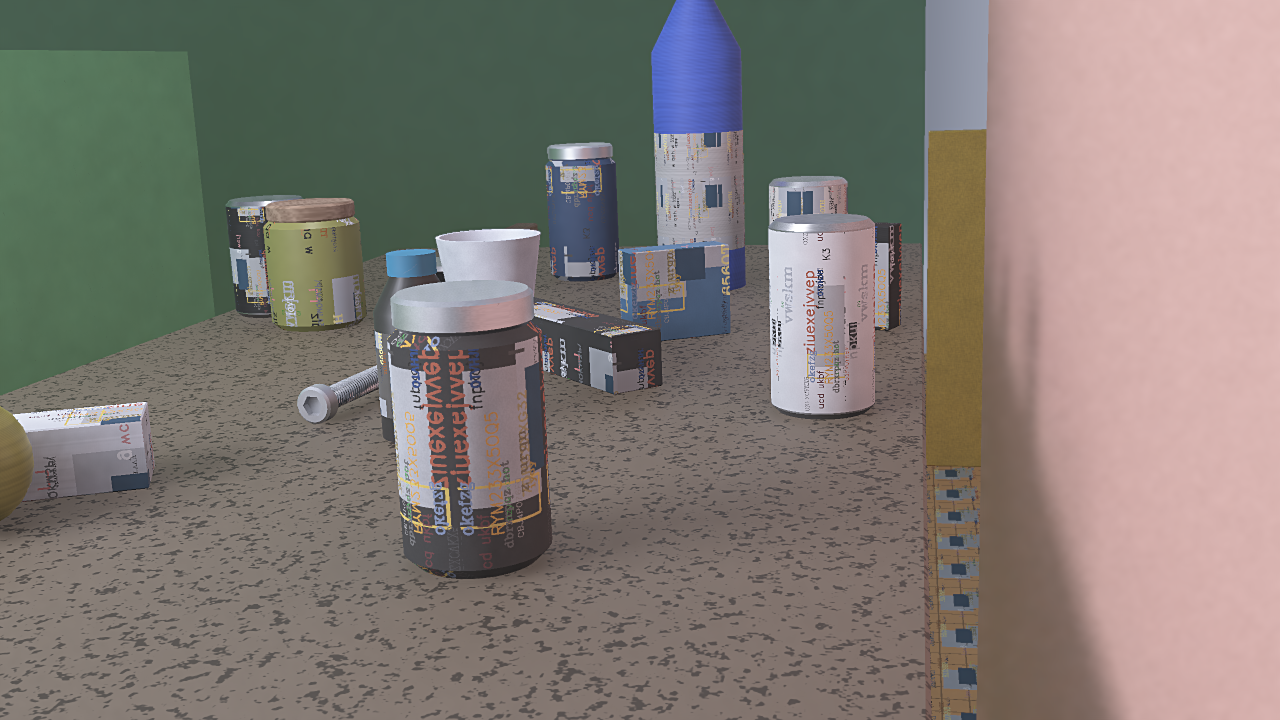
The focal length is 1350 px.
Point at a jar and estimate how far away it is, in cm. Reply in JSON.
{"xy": [314, 264], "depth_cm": 118.0}
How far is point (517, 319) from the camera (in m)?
0.58
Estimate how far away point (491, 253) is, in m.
1.10
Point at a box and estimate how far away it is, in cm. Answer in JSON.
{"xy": [677, 288], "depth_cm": 109.3}
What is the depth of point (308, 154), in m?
3.68
